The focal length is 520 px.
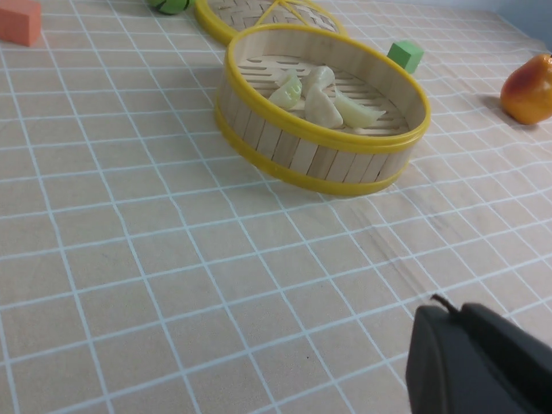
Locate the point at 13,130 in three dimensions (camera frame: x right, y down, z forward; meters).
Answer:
(-0.232, -0.067, 0.451)

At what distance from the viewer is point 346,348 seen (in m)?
0.389

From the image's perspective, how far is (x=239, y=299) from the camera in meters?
0.390

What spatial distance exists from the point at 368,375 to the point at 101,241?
22.2cm

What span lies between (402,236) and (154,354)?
276 mm

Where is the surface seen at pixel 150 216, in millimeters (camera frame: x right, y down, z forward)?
(-104, 8, 425)

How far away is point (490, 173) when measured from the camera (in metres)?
0.660

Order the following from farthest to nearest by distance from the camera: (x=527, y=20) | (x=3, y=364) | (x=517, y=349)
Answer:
(x=527, y=20) → (x=3, y=364) → (x=517, y=349)

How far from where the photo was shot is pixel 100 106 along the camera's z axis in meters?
0.517

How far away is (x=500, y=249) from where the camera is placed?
1.782 feet

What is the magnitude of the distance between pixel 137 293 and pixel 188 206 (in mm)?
106

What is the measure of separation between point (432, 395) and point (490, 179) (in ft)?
1.957

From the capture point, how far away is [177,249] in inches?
16.10

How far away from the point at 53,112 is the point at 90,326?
0.798 feet

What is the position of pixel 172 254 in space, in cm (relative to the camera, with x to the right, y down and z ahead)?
(-8.1, 3.7, 40.3)

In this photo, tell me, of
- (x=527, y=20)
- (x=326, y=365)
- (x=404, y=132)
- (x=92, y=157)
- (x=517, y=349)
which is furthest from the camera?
(x=527, y=20)

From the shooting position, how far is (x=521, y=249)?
1.826 feet

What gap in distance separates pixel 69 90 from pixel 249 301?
0.297 meters

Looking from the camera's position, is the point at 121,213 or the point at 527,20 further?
the point at 527,20

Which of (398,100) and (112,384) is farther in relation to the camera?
(398,100)

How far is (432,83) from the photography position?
0.814 metres

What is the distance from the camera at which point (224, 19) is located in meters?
0.698

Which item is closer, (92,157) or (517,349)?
(517,349)
